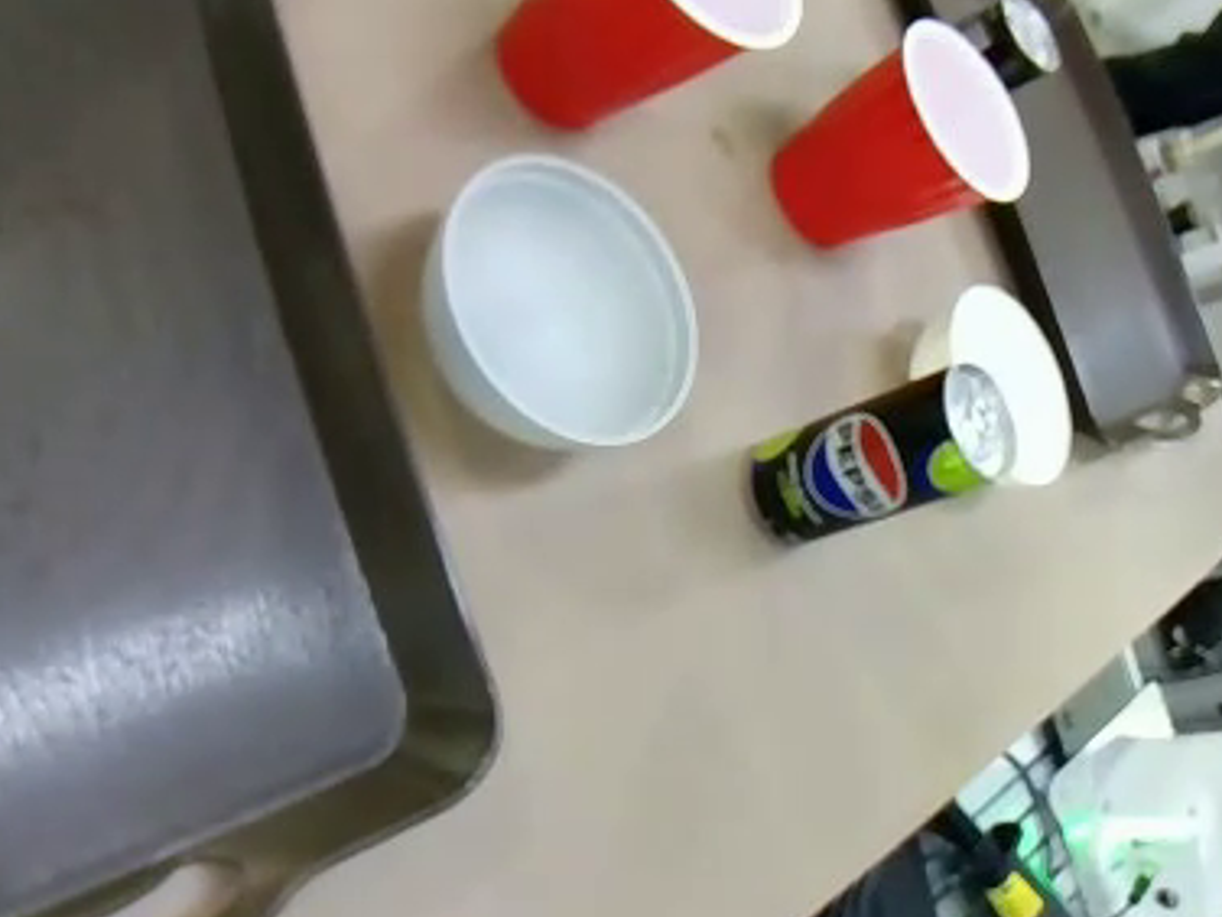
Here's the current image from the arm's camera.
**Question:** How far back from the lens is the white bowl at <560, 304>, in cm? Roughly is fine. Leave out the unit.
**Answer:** 46

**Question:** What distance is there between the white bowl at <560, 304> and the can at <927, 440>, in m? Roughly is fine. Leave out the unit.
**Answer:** 0.16

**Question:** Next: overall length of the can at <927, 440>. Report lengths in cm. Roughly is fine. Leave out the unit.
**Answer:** 12

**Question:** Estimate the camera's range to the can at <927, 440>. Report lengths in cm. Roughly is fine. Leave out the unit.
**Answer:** 46

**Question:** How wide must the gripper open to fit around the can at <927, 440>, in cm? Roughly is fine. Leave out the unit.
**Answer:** 5

